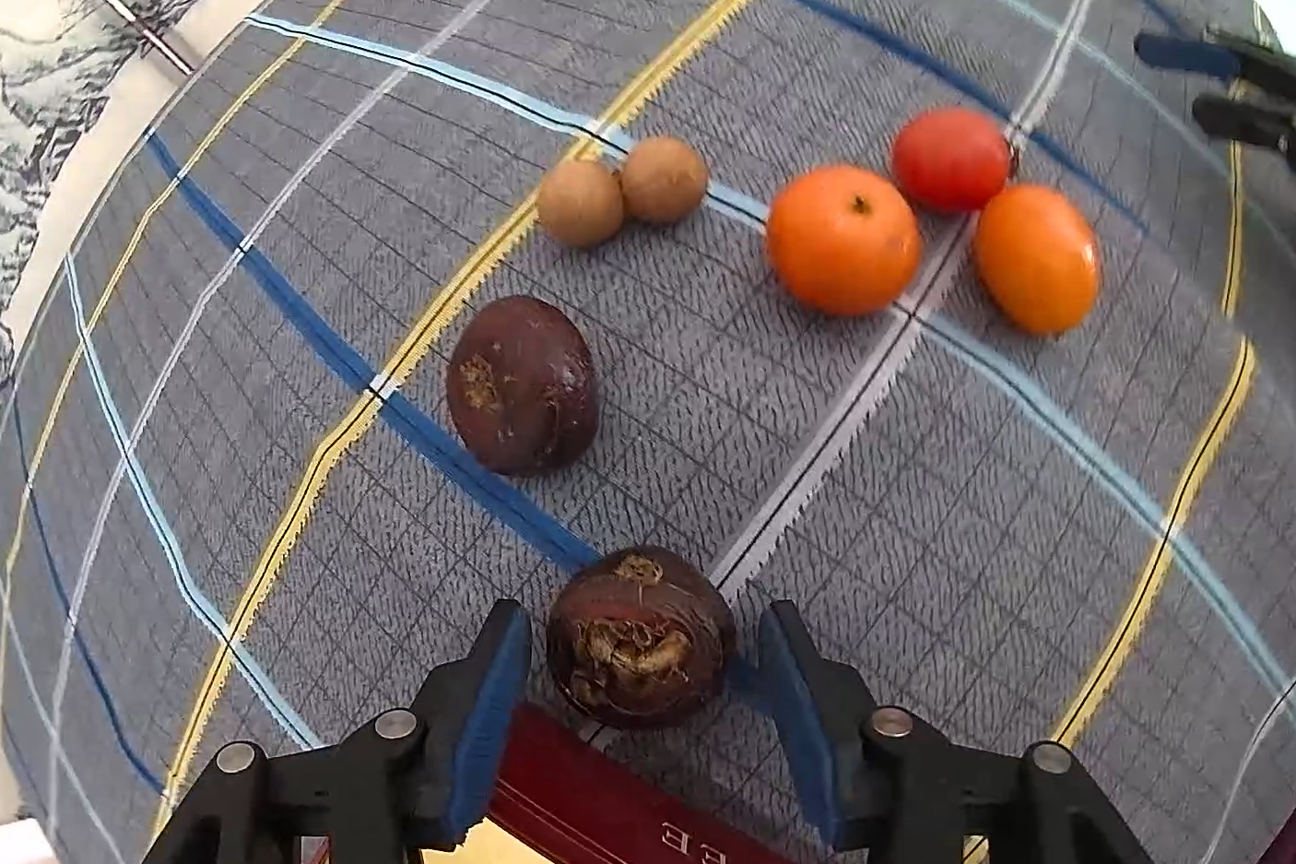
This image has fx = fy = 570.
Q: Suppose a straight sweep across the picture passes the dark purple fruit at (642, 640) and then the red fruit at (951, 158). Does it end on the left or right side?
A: Right
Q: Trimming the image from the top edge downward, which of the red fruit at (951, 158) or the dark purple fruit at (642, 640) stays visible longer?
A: The dark purple fruit
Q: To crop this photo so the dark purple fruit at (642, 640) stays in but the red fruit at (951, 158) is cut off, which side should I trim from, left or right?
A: Right
